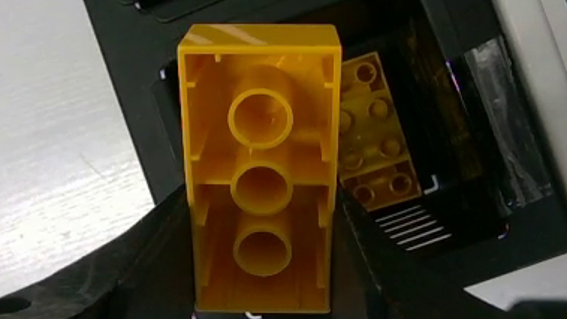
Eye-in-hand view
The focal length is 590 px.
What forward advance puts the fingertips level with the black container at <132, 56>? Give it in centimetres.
Roughly 4.1 cm ahead of the tips.
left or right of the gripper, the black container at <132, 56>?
The black container at <132, 56>? left.
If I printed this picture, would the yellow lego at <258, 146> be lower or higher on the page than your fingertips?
The yellow lego at <258, 146> is higher in the picture.
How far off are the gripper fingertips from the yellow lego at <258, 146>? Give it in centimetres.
My estimate: 2.9 cm.
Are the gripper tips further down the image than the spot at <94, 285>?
No.
